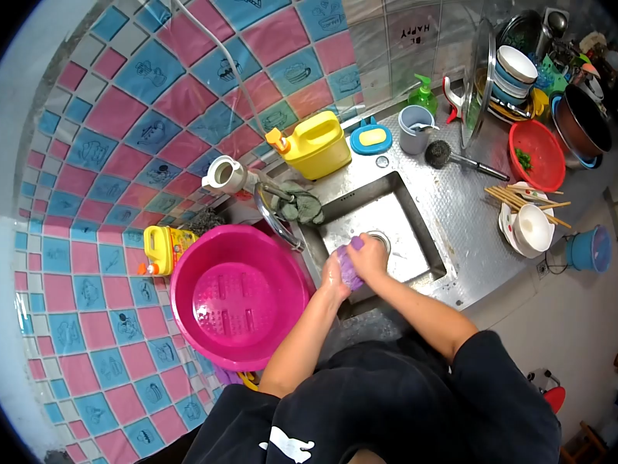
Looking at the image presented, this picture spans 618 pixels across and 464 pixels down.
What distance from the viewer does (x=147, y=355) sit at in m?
0.480

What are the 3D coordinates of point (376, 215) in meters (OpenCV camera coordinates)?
(0.230, -0.055, 0.786)

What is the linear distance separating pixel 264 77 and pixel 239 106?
80 millimetres

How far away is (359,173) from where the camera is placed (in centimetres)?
63.4

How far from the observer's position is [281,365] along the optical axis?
1.196ft

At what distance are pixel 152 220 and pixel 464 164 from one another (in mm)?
945

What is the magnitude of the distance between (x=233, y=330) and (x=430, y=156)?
80.2 centimetres

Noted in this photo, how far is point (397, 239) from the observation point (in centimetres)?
75.2

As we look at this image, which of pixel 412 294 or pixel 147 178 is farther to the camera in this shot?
pixel 147 178

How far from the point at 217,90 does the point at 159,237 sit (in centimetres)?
47.2

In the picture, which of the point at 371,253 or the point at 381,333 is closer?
the point at 371,253

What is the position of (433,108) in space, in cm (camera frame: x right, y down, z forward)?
(34.6, -35.3, 53.8)

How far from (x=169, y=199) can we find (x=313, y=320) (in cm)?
52.3

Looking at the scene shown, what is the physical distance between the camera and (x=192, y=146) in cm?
46.2

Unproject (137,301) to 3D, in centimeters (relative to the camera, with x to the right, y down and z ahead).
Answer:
(-50.3, 20.1, 53.6)

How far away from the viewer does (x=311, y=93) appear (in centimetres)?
46.3

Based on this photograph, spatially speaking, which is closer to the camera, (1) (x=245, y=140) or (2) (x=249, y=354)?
(1) (x=245, y=140)

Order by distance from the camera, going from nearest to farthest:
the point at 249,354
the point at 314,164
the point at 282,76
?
the point at 282,76, the point at 314,164, the point at 249,354

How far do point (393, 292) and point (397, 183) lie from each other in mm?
362

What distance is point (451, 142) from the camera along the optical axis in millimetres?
562

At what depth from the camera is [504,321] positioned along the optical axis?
4.006 feet

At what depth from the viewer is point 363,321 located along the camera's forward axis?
59.2cm

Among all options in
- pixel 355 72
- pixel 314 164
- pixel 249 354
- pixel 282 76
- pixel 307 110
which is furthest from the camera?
pixel 249 354
